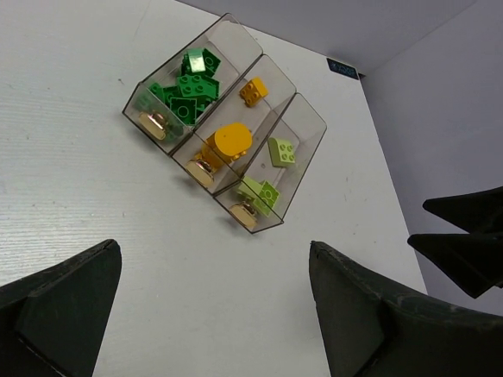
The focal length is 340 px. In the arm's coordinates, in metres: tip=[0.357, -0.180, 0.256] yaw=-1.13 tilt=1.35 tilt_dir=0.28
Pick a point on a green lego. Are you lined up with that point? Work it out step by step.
Green lego: pixel (282, 157)
Spot straight below the gripper: (82, 307)
Gap right in the picture ≈ 0.253 m
Gap up in the picture ≈ 0.242 m
Picture right, in the arm's axes = (cos(yaw), sin(yaw)) = (cos(-1.13), sin(-1.13)) = (0.427, -0.904)
Picture up, in the arm's axes = (-sin(yaw), cos(yaw)) = (0.904, 0.427)
Move = gap right · picture right + gap up · picture up = 0.253 · (0.427, -0.904) + 0.242 · (0.904, 0.427) = (0.327, -0.125) m
New position = tip + move = (0.357, -0.180) + (0.327, -0.125) = (0.684, -0.305) m
Length of the move = √(0.327² + (-0.125)²) = 0.350 m
Lined up (within 0.02 m)? 0.350 ≥ 0.02, so no
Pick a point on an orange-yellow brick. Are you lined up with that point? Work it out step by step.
Orange-yellow brick: pixel (254, 91)
Spot straight below the gripper: (82, 307)
Gap right in the picture ≈ 0.191 m
Gap up in the picture ≈ 0.337 m
Picture right, in the arm's axes = (cos(yaw), sin(yaw)) = (cos(-1.13), sin(-1.13)) = (0.427, -0.904)
Picture up, in the arm's axes = (-sin(yaw), cos(yaw)) = (0.904, 0.427)
Move = gap right · picture right + gap up · picture up = 0.191 · (0.427, -0.904) + 0.337 · (0.904, 0.427) = (0.386, -0.029) m
New position = tip + move = (0.357, -0.180) + (0.386, -0.029) = (0.743, -0.209) m
Length of the move = √(0.386² + (-0.029)²) = 0.387 m
Lined up (within 0.02 m)? 0.387 ≥ 0.02, so no
